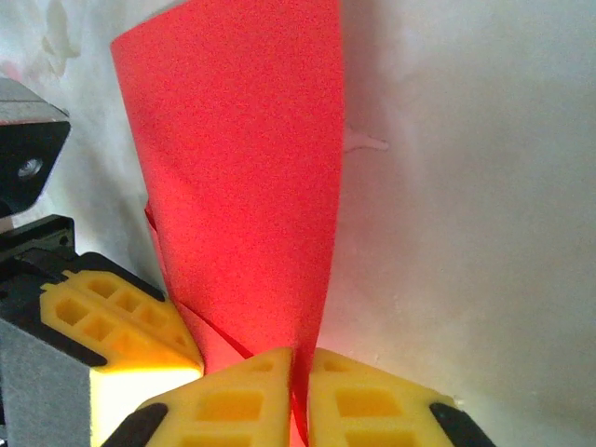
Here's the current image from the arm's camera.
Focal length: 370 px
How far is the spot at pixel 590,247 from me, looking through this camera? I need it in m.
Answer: 0.055 m.
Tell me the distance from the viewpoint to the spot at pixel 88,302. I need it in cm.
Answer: 13.4 cm.
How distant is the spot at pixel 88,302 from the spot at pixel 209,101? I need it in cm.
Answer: 8.8 cm.
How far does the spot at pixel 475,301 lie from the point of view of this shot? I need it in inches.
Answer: 2.7 in.
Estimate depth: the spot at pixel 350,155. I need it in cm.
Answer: 7.8 cm.
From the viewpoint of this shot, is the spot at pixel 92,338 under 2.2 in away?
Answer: Nope.
